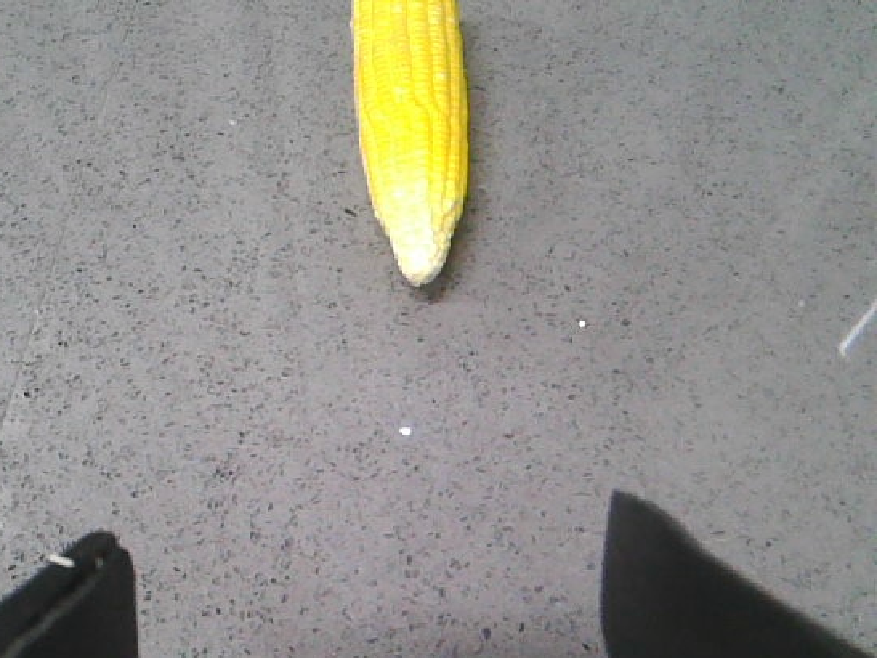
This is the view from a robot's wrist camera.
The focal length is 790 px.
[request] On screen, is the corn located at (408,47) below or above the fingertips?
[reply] above
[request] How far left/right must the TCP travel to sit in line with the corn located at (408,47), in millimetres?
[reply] right 16 mm
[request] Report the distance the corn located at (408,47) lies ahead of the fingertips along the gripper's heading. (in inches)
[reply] ~10.7 in
